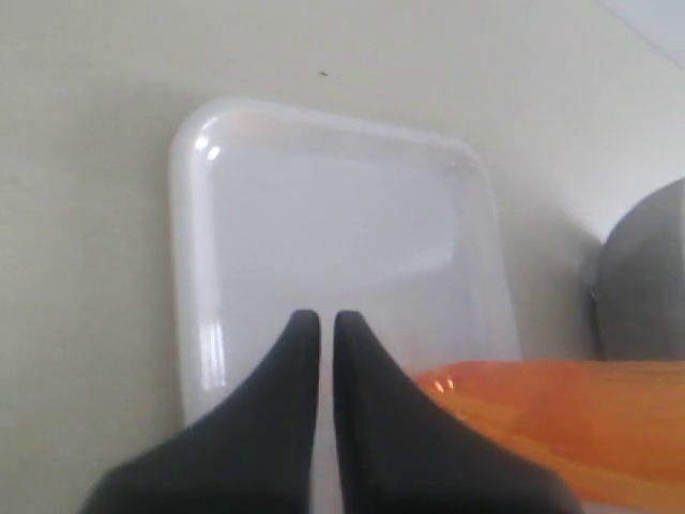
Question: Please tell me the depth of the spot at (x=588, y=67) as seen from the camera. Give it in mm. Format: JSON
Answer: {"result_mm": 482}

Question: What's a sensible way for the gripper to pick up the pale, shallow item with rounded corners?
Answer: Grip it gently by its raised rim and keep it level while lifting.

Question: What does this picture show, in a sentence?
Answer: It shows a close view from a gripper whose dark fingers are above a white tray, with an orange object and a grey one off to the right.

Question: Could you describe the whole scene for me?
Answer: A shallow white tray with rounded corners rests on a pale surface, with two dark gripper fingers reaching over it from the bottom. A shiny orange object overlaps the tray at the lower right, and a rounded grey object is partly visible at the right edge.

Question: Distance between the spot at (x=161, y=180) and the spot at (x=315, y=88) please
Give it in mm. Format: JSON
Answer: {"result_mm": 93}

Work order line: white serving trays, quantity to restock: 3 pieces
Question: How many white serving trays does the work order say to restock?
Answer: 3 pieces

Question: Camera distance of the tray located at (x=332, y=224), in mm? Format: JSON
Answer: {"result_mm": 231}

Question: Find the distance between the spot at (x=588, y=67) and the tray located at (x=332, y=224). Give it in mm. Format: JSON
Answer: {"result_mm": 369}

